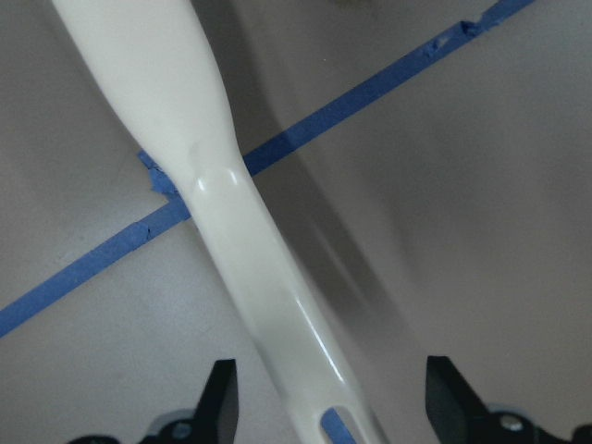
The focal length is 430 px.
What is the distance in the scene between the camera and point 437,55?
0.201 meters

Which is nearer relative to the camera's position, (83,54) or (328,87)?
(83,54)

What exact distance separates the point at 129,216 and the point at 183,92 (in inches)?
3.25

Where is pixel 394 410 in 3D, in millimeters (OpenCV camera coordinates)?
(50, 98, 225)

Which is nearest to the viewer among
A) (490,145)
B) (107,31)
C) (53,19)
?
(107,31)

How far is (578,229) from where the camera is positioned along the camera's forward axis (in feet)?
0.739

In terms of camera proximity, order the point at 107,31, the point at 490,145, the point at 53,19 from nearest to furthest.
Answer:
the point at 107,31
the point at 53,19
the point at 490,145

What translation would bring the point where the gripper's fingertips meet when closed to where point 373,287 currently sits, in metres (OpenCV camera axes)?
(0.026, -0.025, 0.053)

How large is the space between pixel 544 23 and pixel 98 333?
10.11 inches

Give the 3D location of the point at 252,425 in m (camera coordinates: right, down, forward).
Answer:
(-0.023, 0.102, 0.214)

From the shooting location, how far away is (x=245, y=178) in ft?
0.445

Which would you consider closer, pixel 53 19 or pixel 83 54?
pixel 83 54

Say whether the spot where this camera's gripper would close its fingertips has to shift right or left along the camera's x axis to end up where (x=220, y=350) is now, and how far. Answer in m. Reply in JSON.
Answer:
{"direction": "left", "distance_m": 0.049}

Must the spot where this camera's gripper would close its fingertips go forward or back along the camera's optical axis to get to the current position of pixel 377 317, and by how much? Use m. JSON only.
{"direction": "forward", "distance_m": 0.056}

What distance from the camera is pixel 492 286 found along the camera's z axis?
8.77 inches

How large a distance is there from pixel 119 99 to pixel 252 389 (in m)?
0.149

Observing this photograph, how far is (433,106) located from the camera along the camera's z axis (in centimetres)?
20.5

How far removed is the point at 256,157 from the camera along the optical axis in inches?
7.71

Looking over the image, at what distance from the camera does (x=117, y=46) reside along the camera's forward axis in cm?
12.4

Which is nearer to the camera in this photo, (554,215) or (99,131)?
(99,131)

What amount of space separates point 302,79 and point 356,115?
0.030m

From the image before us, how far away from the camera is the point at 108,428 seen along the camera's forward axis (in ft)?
0.670

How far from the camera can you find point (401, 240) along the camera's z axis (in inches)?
8.34

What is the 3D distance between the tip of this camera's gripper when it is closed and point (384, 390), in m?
0.076

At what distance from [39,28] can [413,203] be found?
18.0 centimetres

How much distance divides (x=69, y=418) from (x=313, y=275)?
0.435ft

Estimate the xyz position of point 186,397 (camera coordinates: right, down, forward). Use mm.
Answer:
(-54, 84, 207)
